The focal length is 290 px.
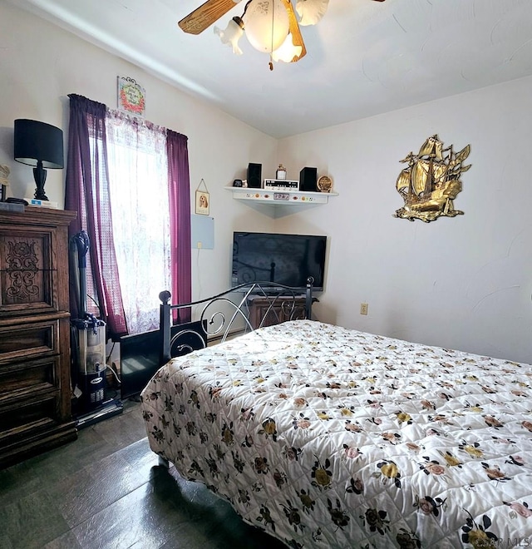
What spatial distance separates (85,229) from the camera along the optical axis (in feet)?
6.67

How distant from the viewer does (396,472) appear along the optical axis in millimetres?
791

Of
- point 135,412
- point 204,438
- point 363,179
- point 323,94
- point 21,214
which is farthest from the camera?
point 363,179

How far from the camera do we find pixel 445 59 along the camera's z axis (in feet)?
6.59

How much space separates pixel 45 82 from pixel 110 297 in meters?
1.48

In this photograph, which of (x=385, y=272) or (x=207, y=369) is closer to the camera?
(x=207, y=369)

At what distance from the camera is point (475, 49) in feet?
6.22

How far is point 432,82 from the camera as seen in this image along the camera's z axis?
2.30m

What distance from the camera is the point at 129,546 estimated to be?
1140mm

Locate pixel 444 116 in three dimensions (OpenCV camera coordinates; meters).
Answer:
(1.59, -1.41, 2.54)

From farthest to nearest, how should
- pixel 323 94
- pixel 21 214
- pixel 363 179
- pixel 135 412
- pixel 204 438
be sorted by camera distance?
1. pixel 363 179
2. pixel 323 94
3. pixel 135 412
4. pixel 21 214
5. pixel 204 438

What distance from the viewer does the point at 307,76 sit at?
2289 millimetres

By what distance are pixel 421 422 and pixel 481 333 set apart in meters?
1.92

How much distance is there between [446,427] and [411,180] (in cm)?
237

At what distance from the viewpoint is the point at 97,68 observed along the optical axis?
2061 mm

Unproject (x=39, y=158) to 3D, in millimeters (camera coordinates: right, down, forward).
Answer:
(-1284, -658, 1616)

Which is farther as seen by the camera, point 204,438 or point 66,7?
point 66,7

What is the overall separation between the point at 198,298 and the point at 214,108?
1958 mm

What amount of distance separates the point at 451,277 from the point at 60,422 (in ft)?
10.3

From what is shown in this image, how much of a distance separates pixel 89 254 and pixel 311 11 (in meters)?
1.98

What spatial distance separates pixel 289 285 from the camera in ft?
10.8

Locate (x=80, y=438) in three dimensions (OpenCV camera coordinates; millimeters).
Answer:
(-1150, 1016, 1764)

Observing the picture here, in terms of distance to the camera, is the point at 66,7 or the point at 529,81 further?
the point at 529,81
